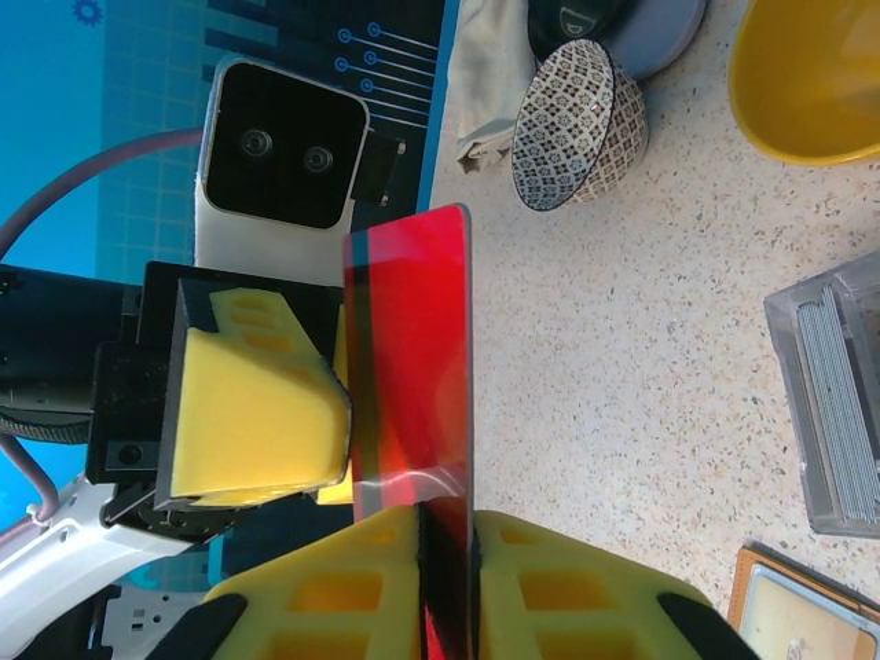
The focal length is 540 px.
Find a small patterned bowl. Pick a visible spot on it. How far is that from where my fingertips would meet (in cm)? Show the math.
Where the fingertips would meet: at (450, 535), depth ≈ 9.3 cm
Small patterned bowl: at (582, 123), depth ≈ 41.6 cm
Forward = object depth - fingertip depth = 41.6 - 9.3 = 32.3 cm
Right of the fingertips ≈ 10.8 cm
Down from the fingertips ≈ -20.0 cm
Distance = √(forward² + right² + down²) = √(32.3² + 10.8² + (-20.0)²) = 39.5 cm
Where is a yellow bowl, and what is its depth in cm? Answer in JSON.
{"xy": [805, 62], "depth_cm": 24.5}
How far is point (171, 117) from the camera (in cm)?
67.6
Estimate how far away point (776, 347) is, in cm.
23.9
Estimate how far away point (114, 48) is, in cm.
63.8
